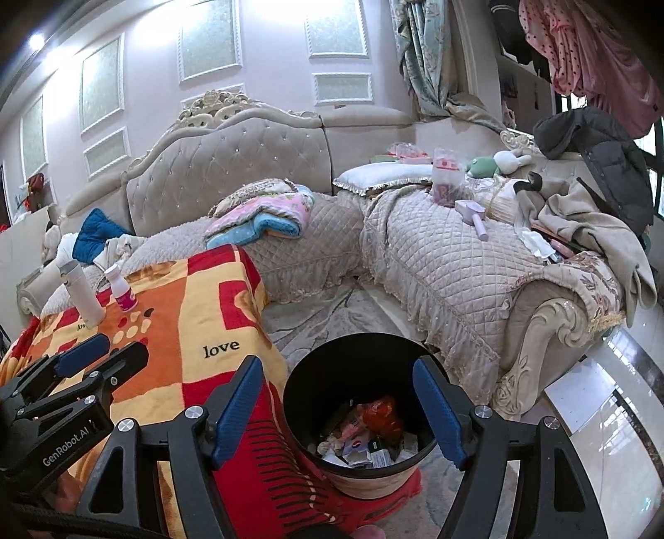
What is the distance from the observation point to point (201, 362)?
0.310 meters

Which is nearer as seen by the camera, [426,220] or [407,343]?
[407,343]

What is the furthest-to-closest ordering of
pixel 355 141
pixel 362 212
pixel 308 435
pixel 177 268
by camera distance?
pixel 355 141 > pixel 362 212 > pixel 177 268 > pixel 308 435

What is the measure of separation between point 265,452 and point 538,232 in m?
0.937

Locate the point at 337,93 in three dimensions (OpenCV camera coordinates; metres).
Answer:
(0.023, -1.536, 1.504)

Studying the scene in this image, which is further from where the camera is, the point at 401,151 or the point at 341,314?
the point at 401,151

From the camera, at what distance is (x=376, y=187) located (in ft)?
4.146

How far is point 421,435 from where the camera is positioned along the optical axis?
35.7 centimetres

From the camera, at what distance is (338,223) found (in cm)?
117.8

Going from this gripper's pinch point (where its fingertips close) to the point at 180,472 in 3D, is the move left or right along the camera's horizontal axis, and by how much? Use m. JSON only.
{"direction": "left", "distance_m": 0.044}

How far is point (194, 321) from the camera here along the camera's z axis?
38.2cm

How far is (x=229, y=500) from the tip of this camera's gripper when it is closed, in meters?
0.179

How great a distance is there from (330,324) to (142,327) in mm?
800

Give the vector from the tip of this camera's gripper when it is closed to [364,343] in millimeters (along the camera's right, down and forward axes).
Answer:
(43, 34, 231)

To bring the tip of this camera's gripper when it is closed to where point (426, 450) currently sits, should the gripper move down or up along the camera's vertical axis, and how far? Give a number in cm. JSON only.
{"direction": "down", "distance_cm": 11.7}

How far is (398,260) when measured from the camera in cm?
100.6

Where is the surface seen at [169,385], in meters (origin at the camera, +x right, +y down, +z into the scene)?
(-0.217, 0.120, 0.273)

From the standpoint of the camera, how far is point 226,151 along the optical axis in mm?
1313

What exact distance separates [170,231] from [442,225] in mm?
1433

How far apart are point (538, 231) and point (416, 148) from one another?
113.4cm

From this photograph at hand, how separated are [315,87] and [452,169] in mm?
1291

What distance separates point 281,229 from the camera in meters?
1.051

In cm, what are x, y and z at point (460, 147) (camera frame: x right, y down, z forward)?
(78.2, -91.4, 125.9)

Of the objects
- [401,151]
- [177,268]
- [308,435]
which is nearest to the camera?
[308,435]

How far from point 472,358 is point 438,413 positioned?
64.4 cm

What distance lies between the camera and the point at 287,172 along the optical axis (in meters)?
1.502

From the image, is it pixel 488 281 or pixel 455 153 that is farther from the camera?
pixel 455 153
